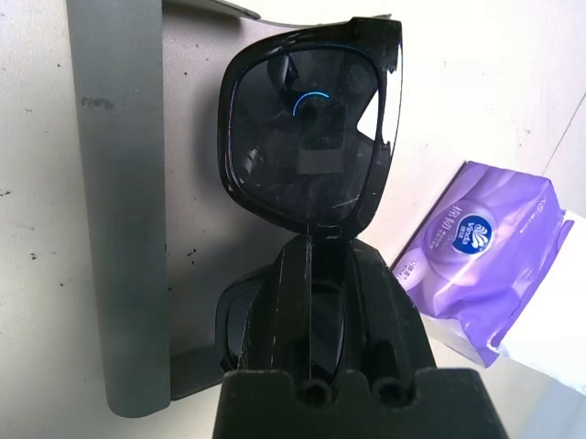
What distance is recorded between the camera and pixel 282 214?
0.384ft

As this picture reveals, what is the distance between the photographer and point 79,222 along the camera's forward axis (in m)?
0.125

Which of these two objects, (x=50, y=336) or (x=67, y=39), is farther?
(x=50, y=336)

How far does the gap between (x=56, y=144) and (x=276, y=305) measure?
0.087 metres

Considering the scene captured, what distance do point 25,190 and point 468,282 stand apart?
0.228 m

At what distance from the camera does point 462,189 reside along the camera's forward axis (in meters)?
0.252

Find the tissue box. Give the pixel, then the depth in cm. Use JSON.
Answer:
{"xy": [484, 265], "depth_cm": 22.4}

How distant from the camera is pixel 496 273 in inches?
8.96

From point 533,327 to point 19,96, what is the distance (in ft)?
0.939

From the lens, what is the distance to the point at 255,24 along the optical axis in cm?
13.8

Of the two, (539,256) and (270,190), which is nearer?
(270,190)

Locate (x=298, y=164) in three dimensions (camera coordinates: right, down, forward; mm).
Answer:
(4, -17, 113)

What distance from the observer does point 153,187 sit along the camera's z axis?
4.37 inches

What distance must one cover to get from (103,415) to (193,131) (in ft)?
0.425

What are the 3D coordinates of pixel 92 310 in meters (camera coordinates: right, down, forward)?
(-0.075, 0.035, 0.138)

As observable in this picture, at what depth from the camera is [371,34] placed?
10.0 cm

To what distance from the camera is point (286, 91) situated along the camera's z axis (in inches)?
4.23

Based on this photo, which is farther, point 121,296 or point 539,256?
point 539,256
